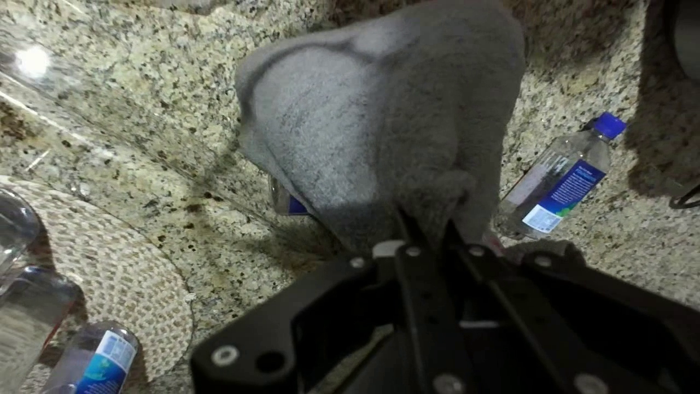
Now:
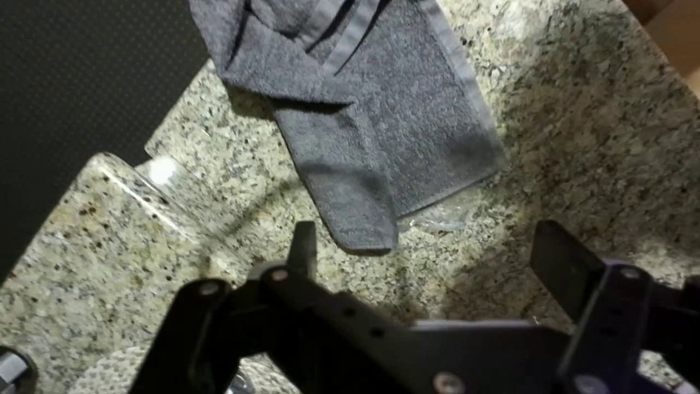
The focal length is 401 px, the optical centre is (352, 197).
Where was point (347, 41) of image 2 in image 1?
out of view
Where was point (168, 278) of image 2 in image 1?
out of view
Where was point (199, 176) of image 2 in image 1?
out of view
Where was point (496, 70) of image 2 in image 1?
out of view
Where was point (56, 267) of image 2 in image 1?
out of view
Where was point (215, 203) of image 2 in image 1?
out of view
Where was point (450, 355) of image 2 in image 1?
on the gripper
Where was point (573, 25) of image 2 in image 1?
out of view
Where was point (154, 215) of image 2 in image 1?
out of view
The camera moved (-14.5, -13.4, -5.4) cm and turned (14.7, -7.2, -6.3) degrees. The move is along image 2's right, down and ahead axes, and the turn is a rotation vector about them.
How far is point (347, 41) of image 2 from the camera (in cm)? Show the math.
Same point in image 1: out of view, so can't triangulate
Depth by eye ≈ 41.8 cm
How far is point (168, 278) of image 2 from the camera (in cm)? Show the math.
Same point in image 1: out of view, so can't triangulate
Depth by eye ≈ 43.6 cm
